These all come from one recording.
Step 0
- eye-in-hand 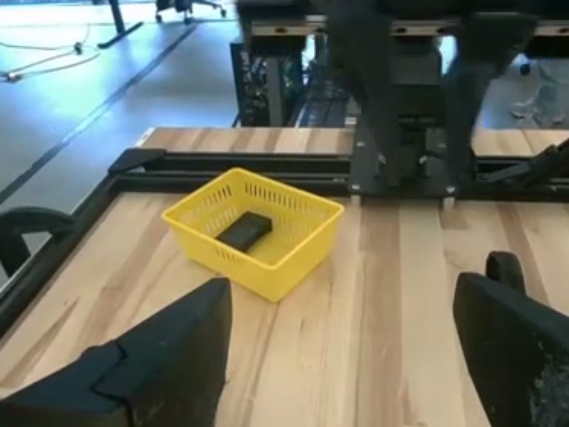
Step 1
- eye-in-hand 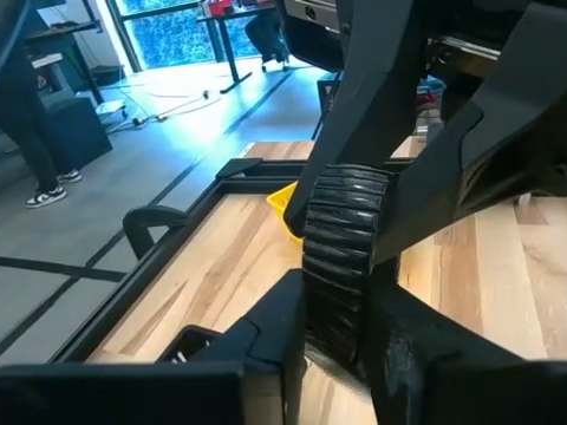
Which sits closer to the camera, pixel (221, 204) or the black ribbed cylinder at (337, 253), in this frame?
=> the black ribbed cylinder at (337, 253)
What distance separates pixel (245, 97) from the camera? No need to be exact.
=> 166 in
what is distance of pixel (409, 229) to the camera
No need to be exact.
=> 4 in
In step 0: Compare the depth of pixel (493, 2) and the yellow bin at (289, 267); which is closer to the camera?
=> pixel (493, 2)
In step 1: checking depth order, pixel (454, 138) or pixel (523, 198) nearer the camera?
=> pixel (454, 138)
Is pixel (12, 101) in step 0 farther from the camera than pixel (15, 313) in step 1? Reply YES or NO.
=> YES
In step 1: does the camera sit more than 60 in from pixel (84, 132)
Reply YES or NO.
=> YES
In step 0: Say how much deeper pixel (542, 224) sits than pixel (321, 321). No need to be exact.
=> 3 in
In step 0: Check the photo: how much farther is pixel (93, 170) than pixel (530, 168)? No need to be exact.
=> 80 in
